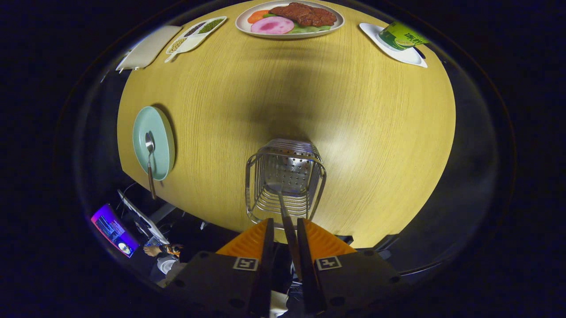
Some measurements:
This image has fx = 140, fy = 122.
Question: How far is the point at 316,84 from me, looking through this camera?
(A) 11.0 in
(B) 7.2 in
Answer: (B) 7.2 in

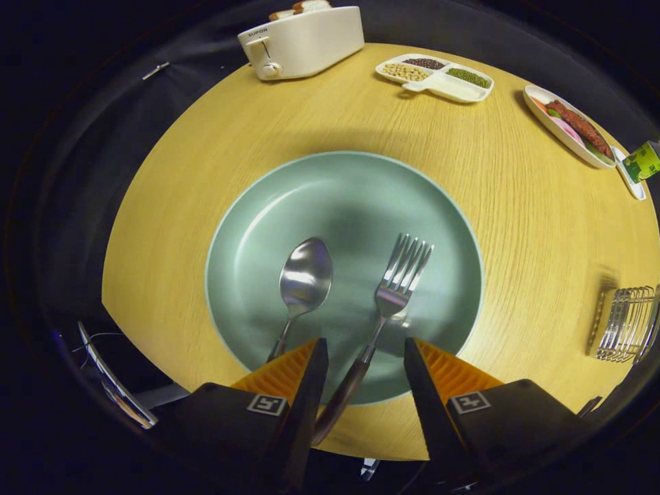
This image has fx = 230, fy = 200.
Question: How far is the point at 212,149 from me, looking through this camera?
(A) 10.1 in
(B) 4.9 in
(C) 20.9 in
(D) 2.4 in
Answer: (A) 10.1 in

